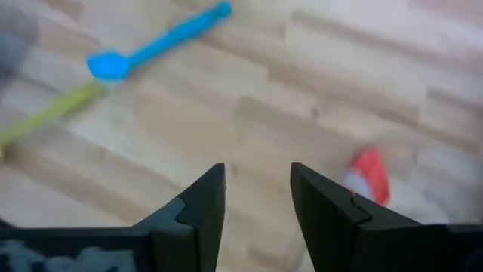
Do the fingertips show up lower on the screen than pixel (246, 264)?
No.
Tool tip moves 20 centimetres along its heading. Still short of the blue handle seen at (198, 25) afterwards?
Yes.
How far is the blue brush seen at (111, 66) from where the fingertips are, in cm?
27.5
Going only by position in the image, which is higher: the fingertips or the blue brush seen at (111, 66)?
The blue brush seen at (111, 66).
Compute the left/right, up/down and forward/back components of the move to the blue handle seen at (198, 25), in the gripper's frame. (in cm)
left 6.5 / up 7.6 / forward 25.5
